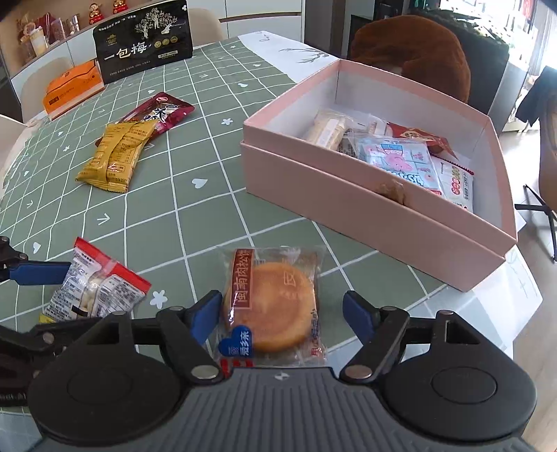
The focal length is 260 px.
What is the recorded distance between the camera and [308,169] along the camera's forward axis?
6.38 inches

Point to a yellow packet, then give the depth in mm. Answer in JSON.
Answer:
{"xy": [113, 156], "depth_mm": 226}

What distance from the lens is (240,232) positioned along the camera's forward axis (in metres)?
0.195

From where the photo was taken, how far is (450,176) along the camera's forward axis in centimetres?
20.7

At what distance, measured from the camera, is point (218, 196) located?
0.708 feet

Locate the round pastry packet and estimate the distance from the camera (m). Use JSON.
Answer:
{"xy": [273, 303], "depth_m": 0.125}

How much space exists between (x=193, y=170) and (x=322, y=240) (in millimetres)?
142

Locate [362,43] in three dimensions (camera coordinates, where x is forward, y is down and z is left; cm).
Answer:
(80.3, -76.7, -32.5)

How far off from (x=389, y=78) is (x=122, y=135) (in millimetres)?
311

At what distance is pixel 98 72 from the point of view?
0.387 meters

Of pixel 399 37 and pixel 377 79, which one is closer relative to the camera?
pixel 377 79

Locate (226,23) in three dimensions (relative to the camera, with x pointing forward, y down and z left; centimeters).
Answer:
(98.6, -108.7, 28.5)

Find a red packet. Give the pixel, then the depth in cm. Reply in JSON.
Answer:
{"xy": [163, 111], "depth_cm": 28.3}

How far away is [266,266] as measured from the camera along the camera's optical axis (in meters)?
0.139

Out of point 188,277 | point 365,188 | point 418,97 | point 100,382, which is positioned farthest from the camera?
point 418,97

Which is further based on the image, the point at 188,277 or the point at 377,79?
the point at 377,79

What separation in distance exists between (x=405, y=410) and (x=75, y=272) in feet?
0.634

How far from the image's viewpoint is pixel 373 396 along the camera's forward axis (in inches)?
1.86

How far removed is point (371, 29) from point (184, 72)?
0.811 metres

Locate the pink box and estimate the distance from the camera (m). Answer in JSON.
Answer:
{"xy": [375, 209], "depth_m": 0.156}

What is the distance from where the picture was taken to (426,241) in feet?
0.495
